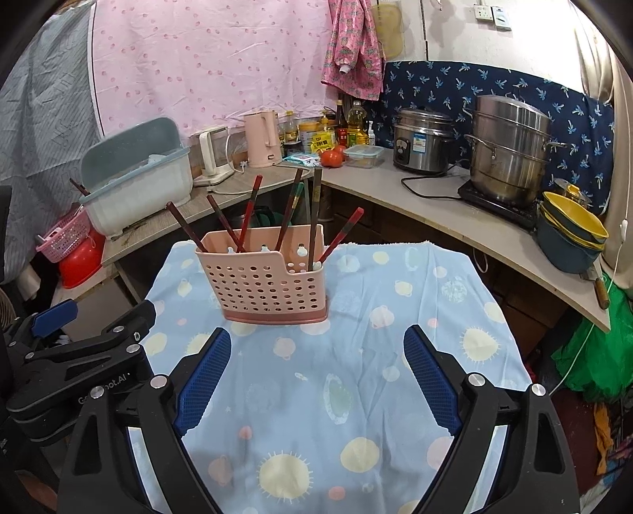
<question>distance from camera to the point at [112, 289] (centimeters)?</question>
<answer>58.7 centimeters.</answer>
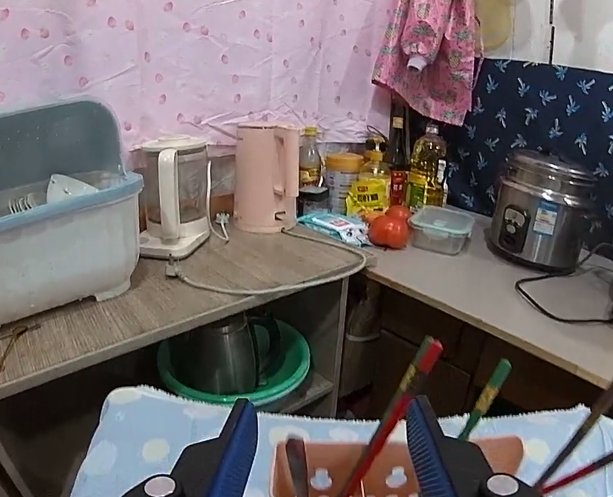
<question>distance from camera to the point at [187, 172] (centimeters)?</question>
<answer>79.5 centimeters.</answer>
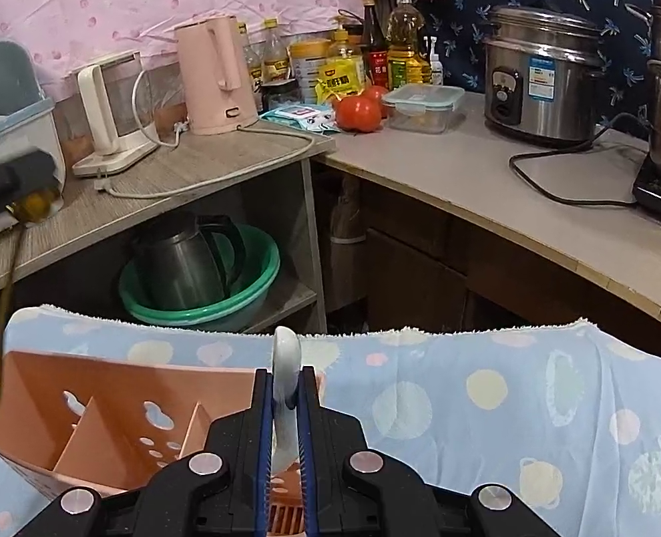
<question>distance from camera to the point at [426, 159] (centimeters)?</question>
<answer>66.2 centimeters.</answer>
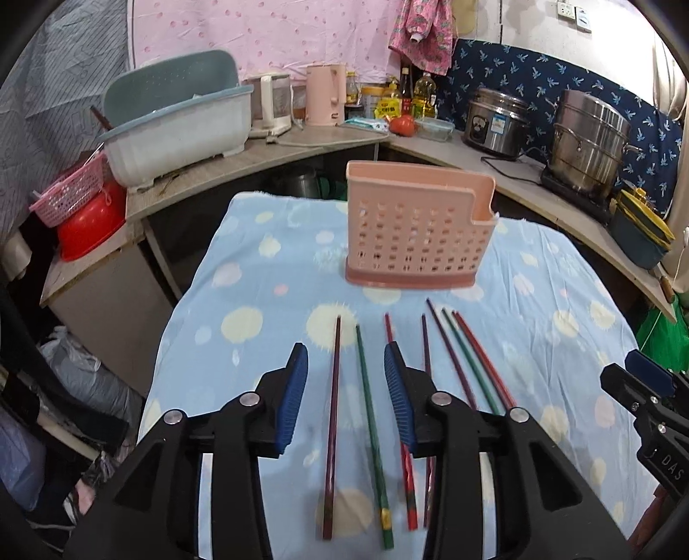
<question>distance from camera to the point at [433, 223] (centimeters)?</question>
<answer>28.0 centimeters.</answer>
